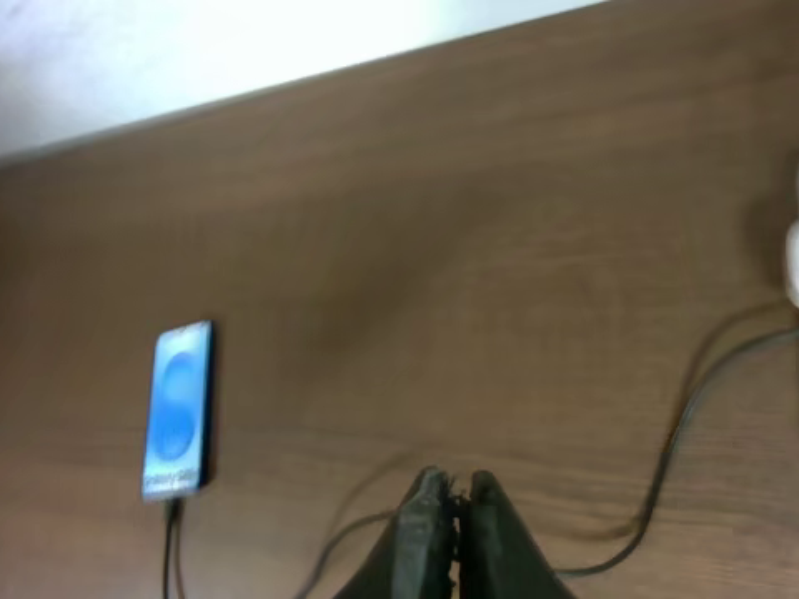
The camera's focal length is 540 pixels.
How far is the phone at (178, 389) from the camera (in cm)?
50.8
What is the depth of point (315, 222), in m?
0.524
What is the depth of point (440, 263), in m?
0.454
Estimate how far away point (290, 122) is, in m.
0.583
